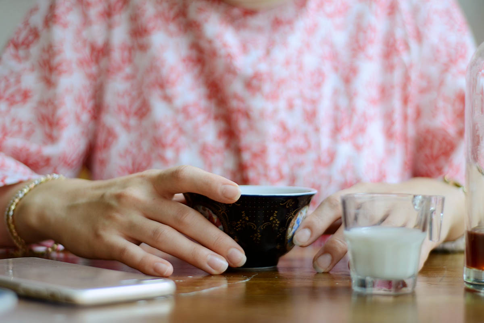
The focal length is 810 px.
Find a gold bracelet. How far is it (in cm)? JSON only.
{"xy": [11, 211], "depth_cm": 68.3}
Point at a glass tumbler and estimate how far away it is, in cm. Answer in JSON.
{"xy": [388, 238], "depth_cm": 48.0}
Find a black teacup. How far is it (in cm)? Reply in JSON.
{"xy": [259, 220], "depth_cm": 55.6}
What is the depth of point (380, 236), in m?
0.48
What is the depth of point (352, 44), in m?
0.92
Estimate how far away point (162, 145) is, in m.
0.87
